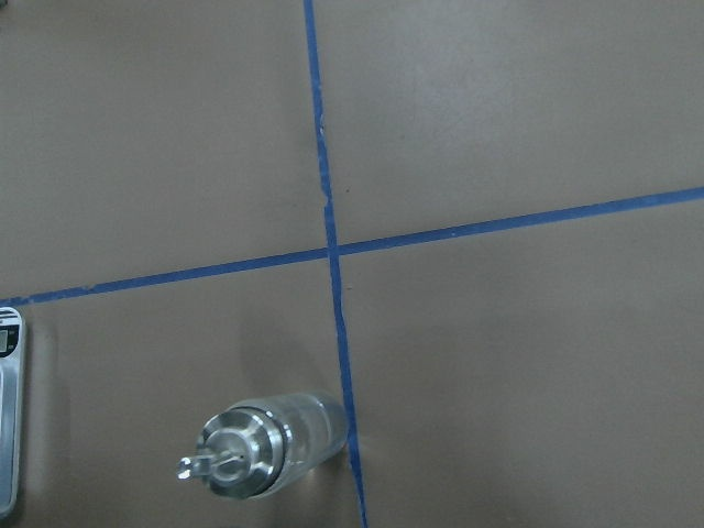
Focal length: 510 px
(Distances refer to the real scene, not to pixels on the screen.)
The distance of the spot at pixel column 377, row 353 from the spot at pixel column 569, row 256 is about 0.19 m.
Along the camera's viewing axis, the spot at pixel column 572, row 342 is 0.43 m out.
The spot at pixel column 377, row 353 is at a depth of 0.46 m.
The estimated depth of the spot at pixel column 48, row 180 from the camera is 0.56 m.
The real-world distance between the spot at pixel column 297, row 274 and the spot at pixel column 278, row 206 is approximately 0.07 m.
